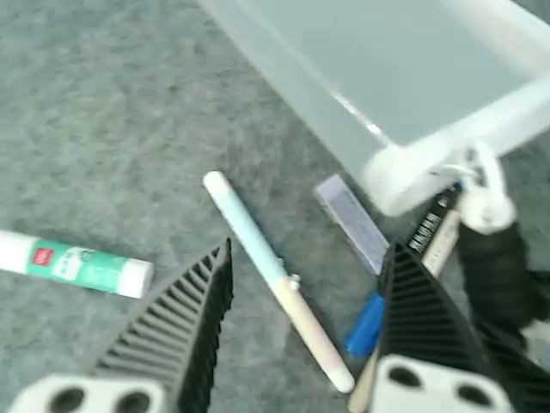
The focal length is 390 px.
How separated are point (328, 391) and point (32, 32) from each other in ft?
0.873

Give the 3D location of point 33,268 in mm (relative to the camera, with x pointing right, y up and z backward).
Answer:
(-121, -31, -195)

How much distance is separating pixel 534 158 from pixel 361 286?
136 mm

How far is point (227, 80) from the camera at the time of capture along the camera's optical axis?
9.08 inches

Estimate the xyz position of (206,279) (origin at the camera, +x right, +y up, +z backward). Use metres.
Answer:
(-0.019, -0.021, -0.110)

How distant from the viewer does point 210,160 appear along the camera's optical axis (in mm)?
225

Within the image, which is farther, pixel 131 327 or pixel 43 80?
pixel 43 80

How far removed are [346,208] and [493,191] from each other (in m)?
0.100

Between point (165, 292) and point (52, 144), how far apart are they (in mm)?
162

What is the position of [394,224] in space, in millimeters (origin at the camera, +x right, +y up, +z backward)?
(71, -11, -231)

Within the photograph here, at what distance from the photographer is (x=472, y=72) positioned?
0.236m

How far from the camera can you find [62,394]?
0.070 meters

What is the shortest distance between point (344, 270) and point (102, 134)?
0.159m

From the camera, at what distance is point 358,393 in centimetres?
21.1

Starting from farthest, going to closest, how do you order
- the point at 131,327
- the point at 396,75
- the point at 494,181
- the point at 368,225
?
1. the point at 396,75
2. the point at 368,225
3. the point at 494,181
4. the point at 131,327

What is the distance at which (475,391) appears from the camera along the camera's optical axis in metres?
0.074

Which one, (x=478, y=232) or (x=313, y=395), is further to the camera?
(x=313, y=395)

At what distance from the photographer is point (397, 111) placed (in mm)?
233

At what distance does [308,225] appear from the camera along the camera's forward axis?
22.8 centimetres

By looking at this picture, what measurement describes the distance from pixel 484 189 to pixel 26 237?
0.210m

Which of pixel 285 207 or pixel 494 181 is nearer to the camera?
pixel 494 181

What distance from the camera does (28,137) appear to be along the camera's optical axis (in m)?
0.218

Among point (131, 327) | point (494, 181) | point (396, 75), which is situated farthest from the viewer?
point (396, 75)
